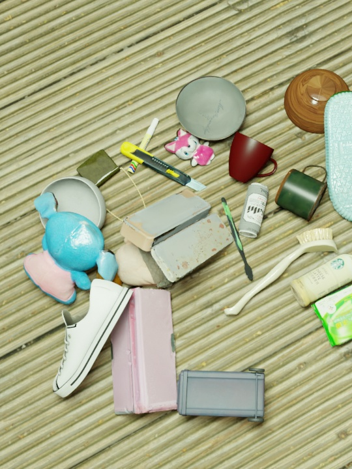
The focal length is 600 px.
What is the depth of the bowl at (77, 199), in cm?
121.3
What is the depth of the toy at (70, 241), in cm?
115.1
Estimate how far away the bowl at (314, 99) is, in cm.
127.2
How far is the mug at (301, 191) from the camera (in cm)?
121.1
